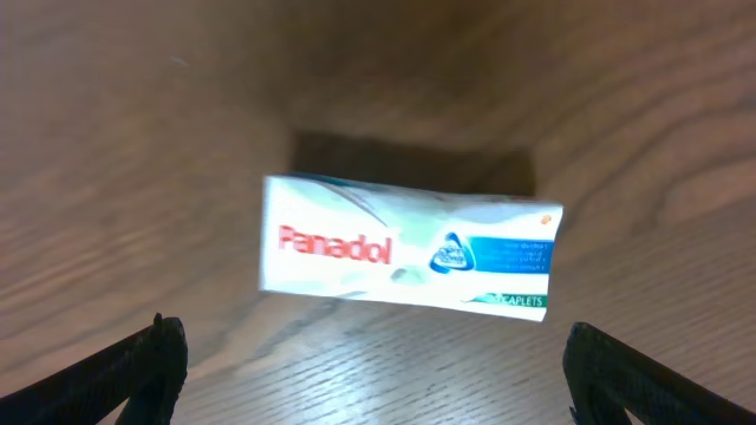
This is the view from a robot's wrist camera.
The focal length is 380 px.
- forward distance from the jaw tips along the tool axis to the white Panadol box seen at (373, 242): 6.3 centimetres.
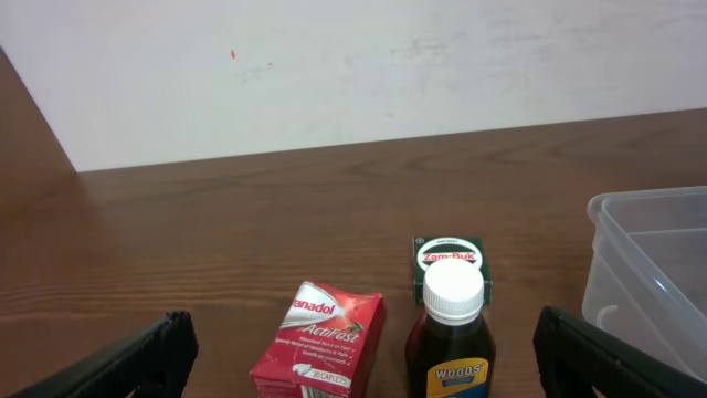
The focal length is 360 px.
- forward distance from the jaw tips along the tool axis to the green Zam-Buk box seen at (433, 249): 20.4 centimetres.
